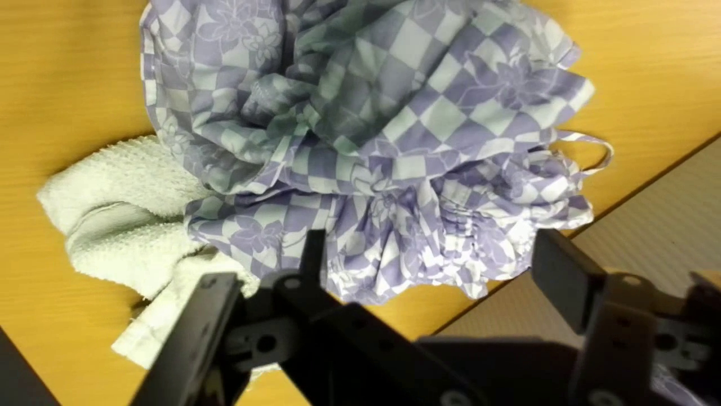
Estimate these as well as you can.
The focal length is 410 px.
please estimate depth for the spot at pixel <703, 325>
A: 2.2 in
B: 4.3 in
B: 4.3 in
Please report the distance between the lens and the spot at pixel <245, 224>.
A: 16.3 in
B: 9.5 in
B: 9.5 in
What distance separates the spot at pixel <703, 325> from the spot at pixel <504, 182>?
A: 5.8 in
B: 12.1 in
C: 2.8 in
A: 5.8 in
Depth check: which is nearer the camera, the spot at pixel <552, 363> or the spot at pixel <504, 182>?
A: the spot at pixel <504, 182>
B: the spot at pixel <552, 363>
B: the spot at pixel <552, 363>
